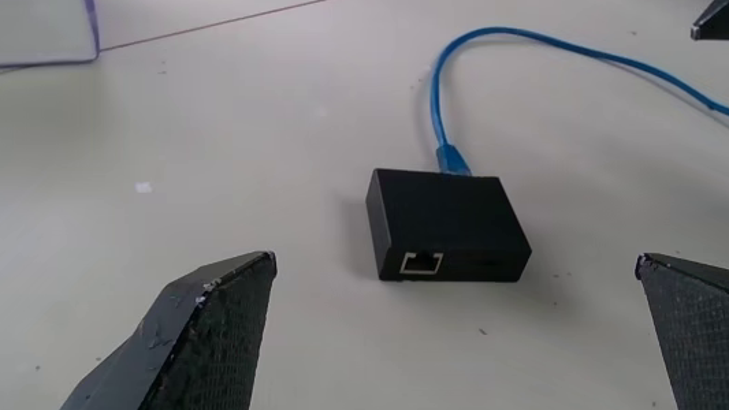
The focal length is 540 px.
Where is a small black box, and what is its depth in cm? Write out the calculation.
Pixel: (442, 226)
Opposite edges: (371, 225), (520, 225)
Size in the image = 520 − 371 = 149 px
True size ≈ 5.1 cm
Depth = focal length × true size ÷ size in the image = 540 × 5.1 ÷ 149 = 18.5 cm
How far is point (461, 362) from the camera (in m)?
0.157
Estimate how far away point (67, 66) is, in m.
0.215
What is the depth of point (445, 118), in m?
0.252
